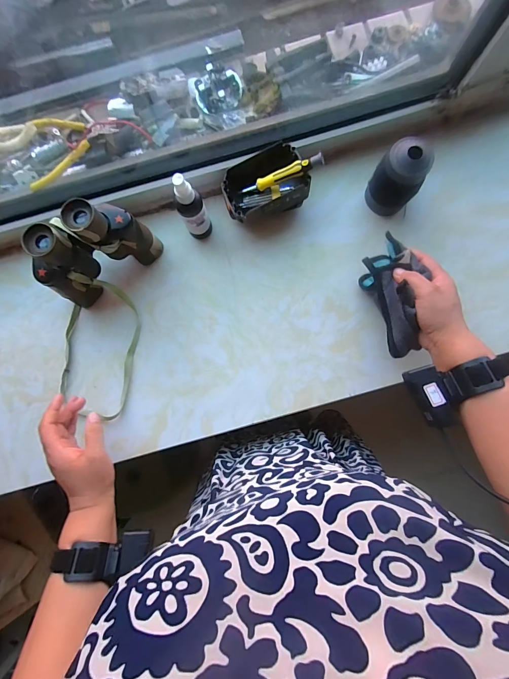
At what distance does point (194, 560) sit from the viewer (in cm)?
22.3

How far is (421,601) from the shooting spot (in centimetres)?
16.5

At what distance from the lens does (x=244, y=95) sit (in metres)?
0.476

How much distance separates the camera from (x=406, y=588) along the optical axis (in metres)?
0.174

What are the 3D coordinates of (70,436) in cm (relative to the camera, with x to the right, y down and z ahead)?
(-25.1, 13.2, 43.1)

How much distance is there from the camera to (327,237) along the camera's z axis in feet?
1.634

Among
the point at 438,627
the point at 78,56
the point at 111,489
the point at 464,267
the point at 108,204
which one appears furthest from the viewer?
the point at 78,56

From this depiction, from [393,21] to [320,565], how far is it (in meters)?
0.724

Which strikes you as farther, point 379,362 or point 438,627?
point 379,362

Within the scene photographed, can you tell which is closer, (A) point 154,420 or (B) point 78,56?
(A) point 154,420

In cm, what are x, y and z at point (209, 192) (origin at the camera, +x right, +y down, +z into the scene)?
(-7.2, -23.3, 50.2)

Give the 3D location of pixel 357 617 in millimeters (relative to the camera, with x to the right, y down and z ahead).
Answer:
(55, 148, 168)

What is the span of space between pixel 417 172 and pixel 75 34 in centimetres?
129.8

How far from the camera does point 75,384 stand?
0.487 metres

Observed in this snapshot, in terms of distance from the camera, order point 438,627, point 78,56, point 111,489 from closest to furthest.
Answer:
point 438,627 < point 111,489 < point 78,56

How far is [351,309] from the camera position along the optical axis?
48.7 cm

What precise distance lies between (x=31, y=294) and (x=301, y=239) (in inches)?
17.31

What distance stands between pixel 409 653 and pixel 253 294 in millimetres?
412

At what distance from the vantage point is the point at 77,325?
49.9 cm

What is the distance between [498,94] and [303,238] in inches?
14.19

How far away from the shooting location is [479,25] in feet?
1.269

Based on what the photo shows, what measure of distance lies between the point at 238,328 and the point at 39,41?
1283 mm
